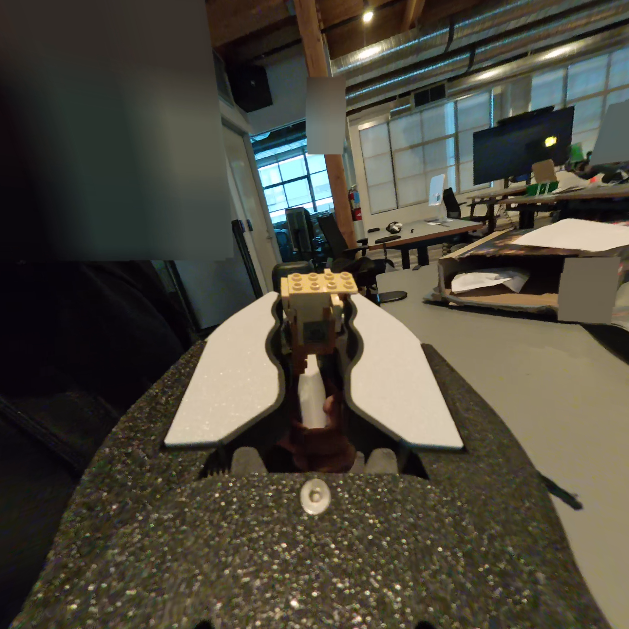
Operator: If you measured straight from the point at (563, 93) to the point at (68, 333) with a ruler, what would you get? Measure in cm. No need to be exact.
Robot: 785 centimetres
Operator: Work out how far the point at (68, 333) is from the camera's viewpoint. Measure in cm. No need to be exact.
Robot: 20 centimetres
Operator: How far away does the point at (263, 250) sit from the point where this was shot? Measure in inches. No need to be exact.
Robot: 158 inches
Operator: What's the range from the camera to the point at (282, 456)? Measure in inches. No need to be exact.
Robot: 11 inches
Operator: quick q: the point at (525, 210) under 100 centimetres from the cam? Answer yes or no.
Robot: No
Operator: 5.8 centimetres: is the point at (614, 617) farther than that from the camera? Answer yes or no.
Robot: Yes
